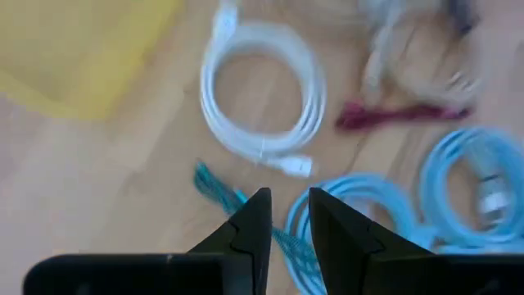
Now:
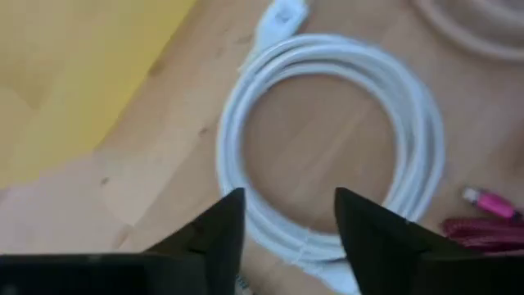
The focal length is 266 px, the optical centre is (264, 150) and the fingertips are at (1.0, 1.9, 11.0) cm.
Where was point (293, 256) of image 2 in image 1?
[258, 153]
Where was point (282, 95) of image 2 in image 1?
[232, 65]
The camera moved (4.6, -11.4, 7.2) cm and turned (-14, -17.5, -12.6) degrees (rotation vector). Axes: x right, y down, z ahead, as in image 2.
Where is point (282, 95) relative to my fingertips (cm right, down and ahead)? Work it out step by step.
In image 1: (232, 65)
Lens distortion: small
Corrected for the turn = (232, 65) rotated by (14, 17.5, 12.6) degrees = (345, -14)
Disparity in y = -14 - 95 = -109 px
Pixels from centre = -14 - 150 = -164 px
Depth = (focal length × move down - pixels from centre × move ahead) / disparity = (266 × (-11.4) - (-164) × 7.2) / (-109) = (-3032.4 - (-1180.8)) / (-109) = -1851.6 / (-109) = 17.0 cm
Right of the camera = (x - centre x) × depth / focal length = (282 - 264) × 17.0 / 266 = 1.2 cm
Down from the camera = (y - centre y) × depth / focal length = (95 - 150) × 17.0 / 266 = -3.5 cm
From the fingertips = (right, down, depth) - fingertips = (1.2, -3.5, 17.0) - (1.0, 1.9, 11.0) = (0.2, -5.4, 6.0) cm
Would closing now pinch that exact spot? no
